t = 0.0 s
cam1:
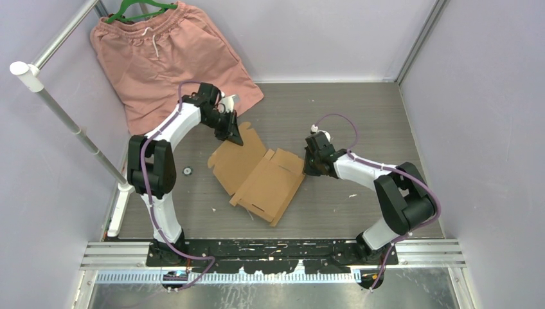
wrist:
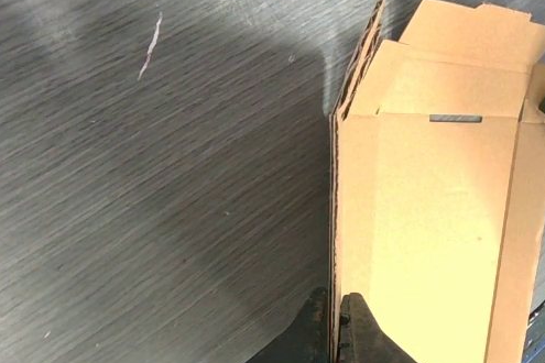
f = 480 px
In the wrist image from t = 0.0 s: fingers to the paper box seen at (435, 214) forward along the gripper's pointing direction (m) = 0.118
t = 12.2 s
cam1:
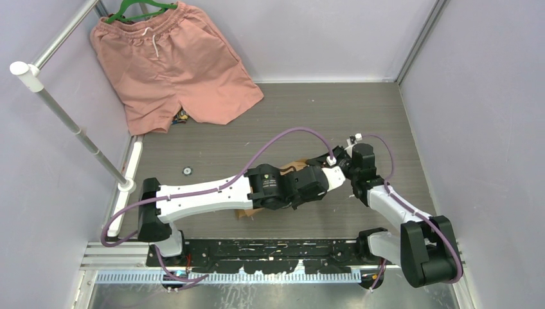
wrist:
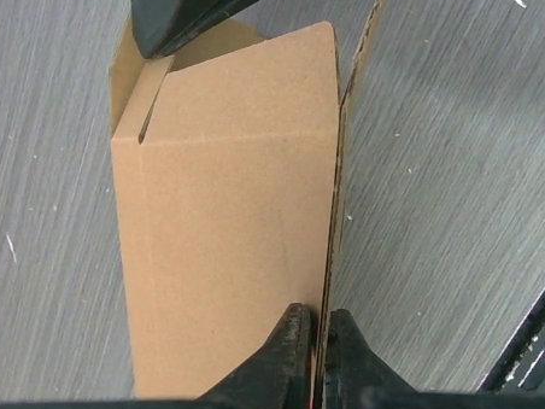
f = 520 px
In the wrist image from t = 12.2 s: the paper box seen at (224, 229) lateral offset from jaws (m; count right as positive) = -0.027
